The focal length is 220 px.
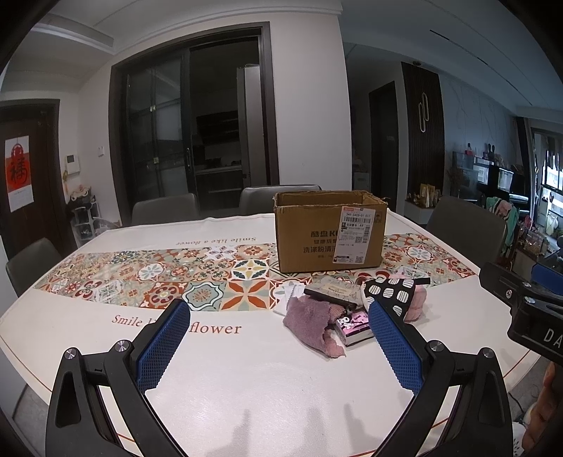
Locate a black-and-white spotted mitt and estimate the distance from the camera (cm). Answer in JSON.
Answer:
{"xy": [391, 292], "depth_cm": 28.4}

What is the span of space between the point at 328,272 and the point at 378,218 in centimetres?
15.9

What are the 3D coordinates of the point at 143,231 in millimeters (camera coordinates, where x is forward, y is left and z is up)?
(823, 599, 36)

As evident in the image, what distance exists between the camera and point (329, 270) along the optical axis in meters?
0.462

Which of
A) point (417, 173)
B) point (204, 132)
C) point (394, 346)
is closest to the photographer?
point (394, 346)

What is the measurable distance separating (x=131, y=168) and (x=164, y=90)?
79.2cm

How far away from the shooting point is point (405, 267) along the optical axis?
44.7 centimetres

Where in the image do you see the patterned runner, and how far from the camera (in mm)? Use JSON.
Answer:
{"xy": [176, 278], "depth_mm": 468}

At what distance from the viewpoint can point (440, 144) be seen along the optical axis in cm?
212.2

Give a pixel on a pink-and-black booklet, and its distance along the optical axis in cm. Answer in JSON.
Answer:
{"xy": [354, 325], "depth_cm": 27.5}

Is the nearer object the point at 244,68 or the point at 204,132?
the point at 244,68

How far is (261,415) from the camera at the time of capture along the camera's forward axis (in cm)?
18.5

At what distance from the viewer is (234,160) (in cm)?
357.3

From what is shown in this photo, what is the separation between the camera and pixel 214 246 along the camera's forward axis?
0.627 meters

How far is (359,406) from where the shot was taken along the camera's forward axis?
0.183 m

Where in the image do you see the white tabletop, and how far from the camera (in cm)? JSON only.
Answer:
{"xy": [246, 380], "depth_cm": 23.2}

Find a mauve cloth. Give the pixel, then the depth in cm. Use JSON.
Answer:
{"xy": [310, 322], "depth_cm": 29.3}

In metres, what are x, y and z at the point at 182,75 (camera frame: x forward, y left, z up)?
(1.331, 0.830, 1.415)

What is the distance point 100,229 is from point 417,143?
12.134ft

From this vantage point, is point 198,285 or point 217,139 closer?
point 198,285

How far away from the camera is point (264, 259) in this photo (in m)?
0.540

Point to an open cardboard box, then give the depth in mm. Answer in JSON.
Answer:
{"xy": [329, 232], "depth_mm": 425}

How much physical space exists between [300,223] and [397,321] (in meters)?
0.344
